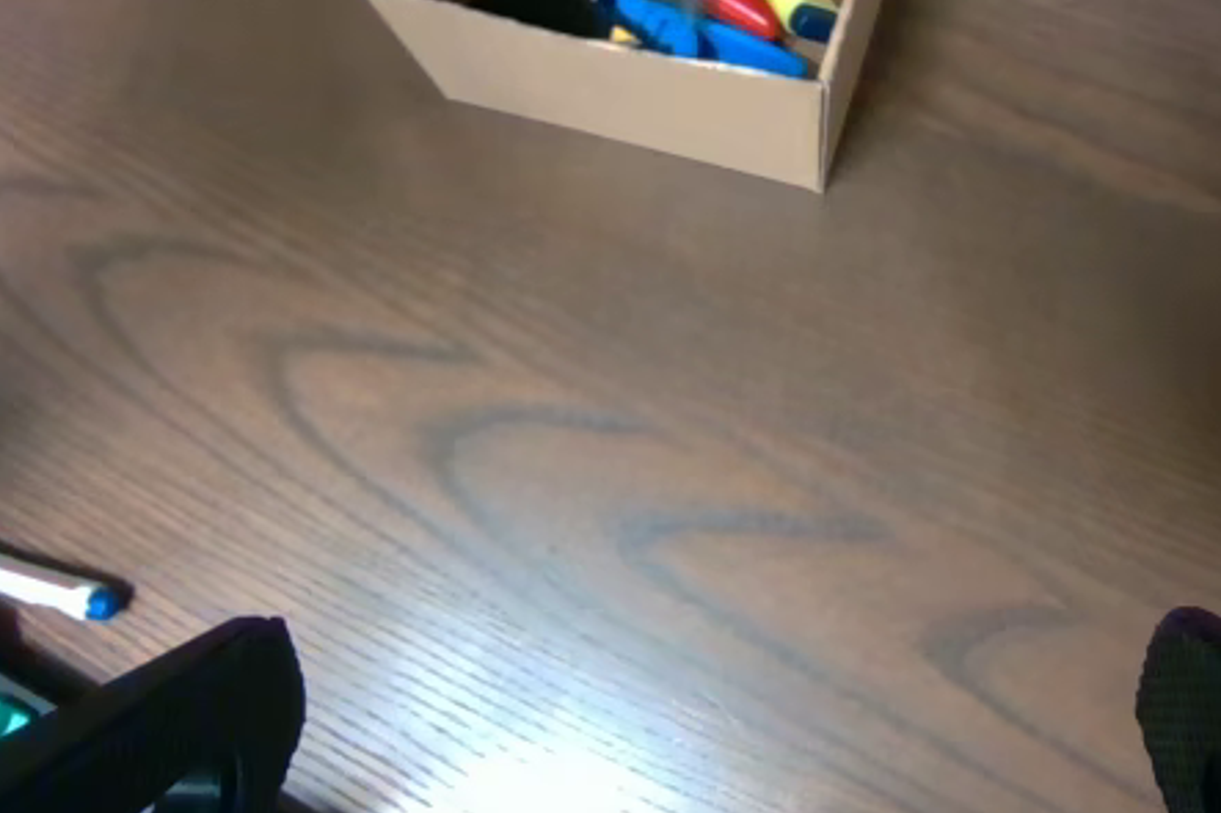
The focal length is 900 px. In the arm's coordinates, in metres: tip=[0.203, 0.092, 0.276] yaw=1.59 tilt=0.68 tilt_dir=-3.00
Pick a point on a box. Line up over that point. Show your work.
Box: at (729, 117)
Going straight down, the gripper lands at: (781, 607)
Gap right in the picture: about -0.016 m
Gap up in the picture: about 0.191 m
Picture right, in the arm's axes = (cos(yaw), sin(yaw)) = (cos(1.59), sin(1.59)) = (-0.019, 1.000)
Picture up, in the arm's axes = (-sin(yaw), cos(yaw)) = (-1.000, -0.019)
Move = gap right * picture right + gap up * picture up = -0.016 * (-0.019, 1.000) + 0.191 * (-1.000, -0.019) = (-0.191, -0.020) m
Goal = tip + move = (0.203, 0.092) + (-0.191, -0.020) = (0.012, 0.072) m
Length of the move = sqrt((-0.191)^2 + (-0.020)^2) = 0.192 m
Already lined up (within 0.02 m)? 0.192 >= 0.02, so no
